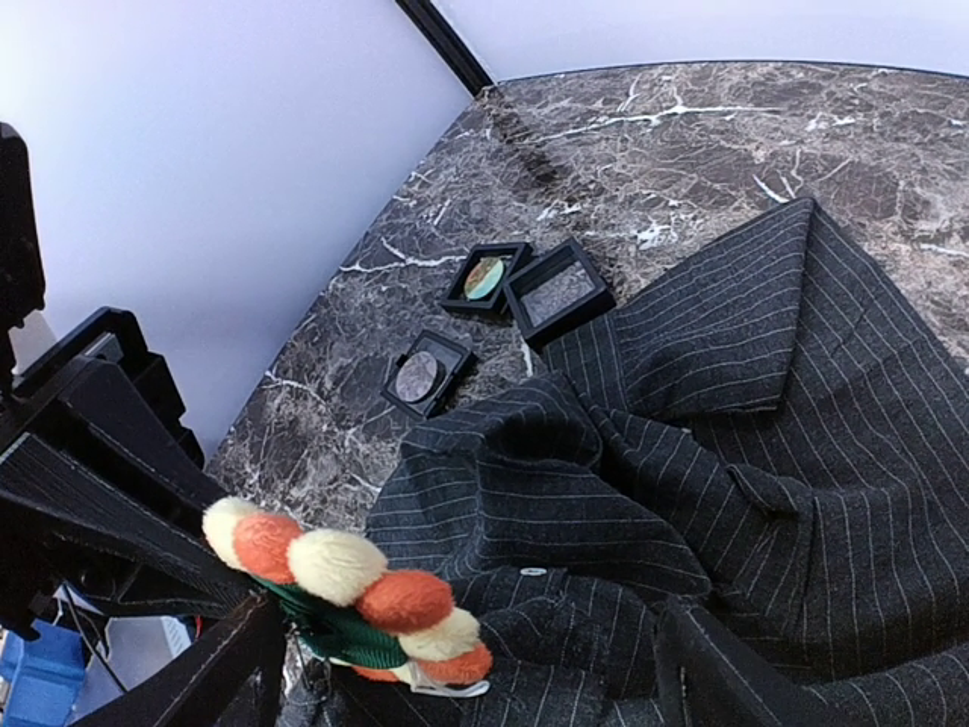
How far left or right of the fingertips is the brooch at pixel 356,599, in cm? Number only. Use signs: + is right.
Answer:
-2
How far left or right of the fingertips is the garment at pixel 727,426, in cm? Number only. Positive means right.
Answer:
14
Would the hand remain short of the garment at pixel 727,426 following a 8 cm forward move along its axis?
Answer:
yes
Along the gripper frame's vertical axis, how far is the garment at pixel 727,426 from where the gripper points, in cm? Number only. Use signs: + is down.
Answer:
5
